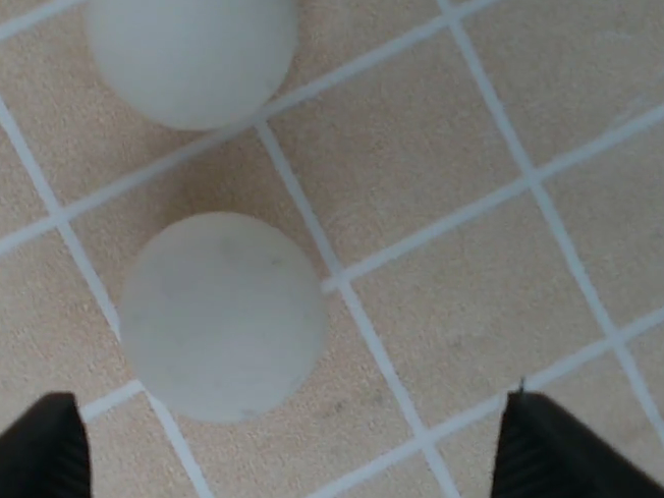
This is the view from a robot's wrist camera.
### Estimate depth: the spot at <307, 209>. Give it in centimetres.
19.9 cm

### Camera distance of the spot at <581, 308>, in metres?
0.208 m

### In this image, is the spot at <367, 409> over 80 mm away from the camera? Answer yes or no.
yes

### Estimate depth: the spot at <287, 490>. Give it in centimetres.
20.1 cm

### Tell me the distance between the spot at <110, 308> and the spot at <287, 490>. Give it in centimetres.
5.5 cm

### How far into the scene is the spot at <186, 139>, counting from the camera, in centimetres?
19.4 cm

